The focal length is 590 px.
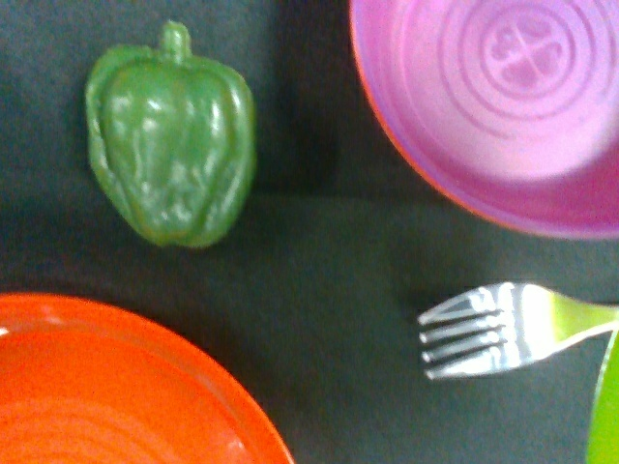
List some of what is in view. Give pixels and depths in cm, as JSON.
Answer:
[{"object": "fork", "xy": [503, 331], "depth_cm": 20.1}]

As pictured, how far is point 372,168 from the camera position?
0.204m

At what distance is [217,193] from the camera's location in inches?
6.95

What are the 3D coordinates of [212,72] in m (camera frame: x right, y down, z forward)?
(-0.028, -0.046, 0.169)

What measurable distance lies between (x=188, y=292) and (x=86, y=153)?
0.060 meters

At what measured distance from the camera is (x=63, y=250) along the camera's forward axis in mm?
206

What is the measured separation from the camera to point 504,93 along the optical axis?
196 mm

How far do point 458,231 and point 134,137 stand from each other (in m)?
0.111

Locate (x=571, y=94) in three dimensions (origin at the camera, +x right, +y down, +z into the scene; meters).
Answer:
(0.086, -0.046, 0.196)

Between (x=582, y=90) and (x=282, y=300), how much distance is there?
0.401 feet

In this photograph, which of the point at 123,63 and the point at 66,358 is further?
the point at 66,358

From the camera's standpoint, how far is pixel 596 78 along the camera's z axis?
0.642 ft

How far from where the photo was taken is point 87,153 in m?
0.205

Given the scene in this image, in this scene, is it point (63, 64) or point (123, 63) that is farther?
point (63, 64)

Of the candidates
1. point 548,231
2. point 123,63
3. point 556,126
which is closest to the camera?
point 548,231

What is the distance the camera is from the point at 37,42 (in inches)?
8.07

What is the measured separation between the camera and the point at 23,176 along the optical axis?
0.674 feet

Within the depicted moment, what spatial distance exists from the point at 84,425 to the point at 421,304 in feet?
0.404
